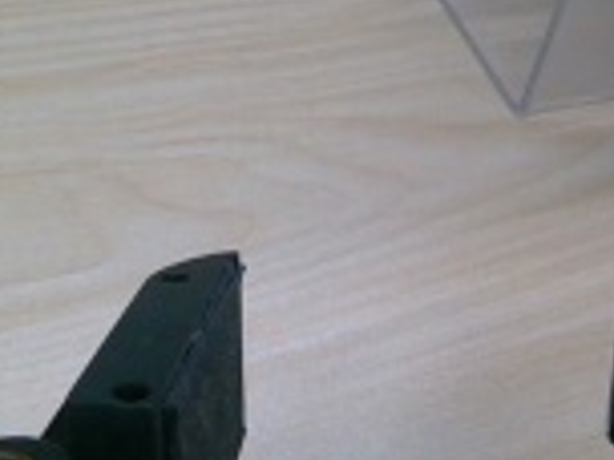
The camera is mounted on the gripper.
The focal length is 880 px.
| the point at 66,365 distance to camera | 16.9 cm |
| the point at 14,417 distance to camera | 16.1 cm |
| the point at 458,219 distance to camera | 20.1 cm |
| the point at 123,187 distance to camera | 19.8 cm |
